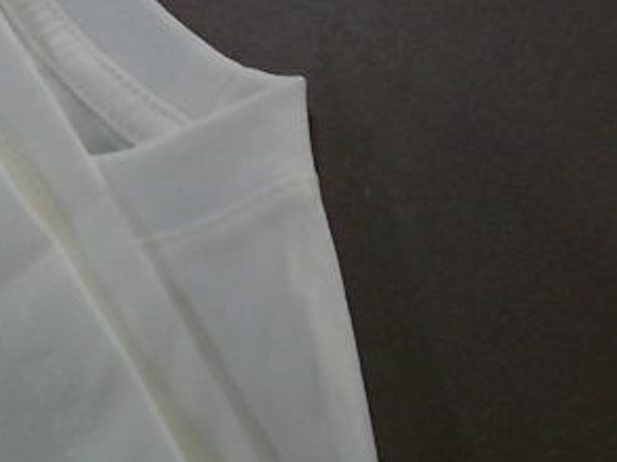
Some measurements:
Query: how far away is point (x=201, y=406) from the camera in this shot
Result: 18.1 centimetres
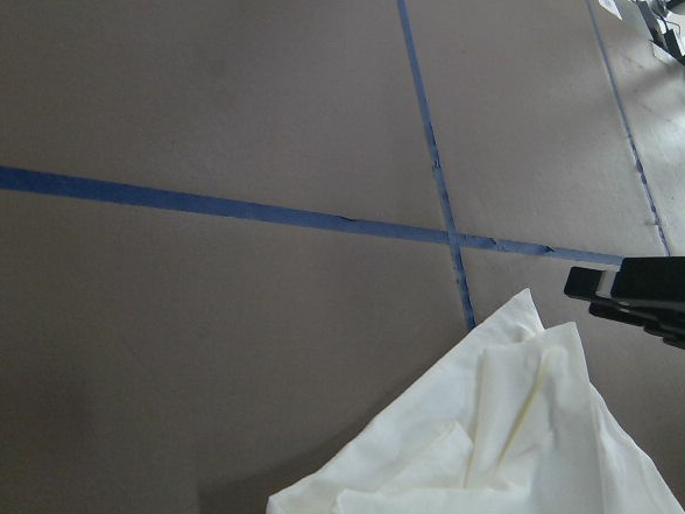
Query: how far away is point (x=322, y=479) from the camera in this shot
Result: 26.1 centimetres
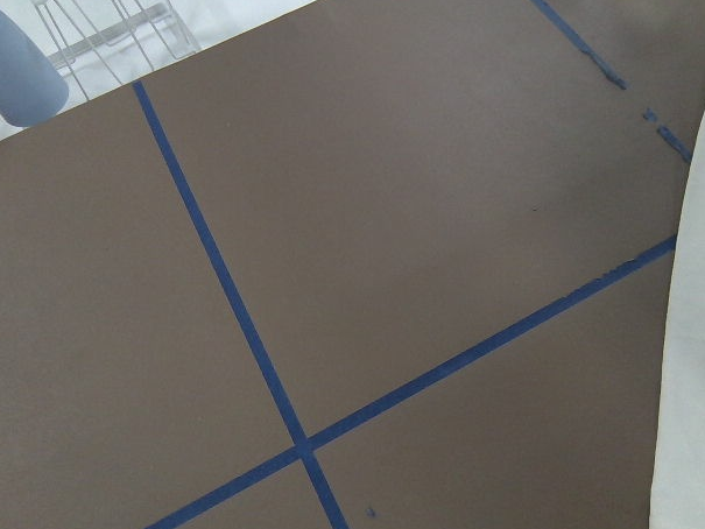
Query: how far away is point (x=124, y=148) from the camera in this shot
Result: 52.0 centimetres
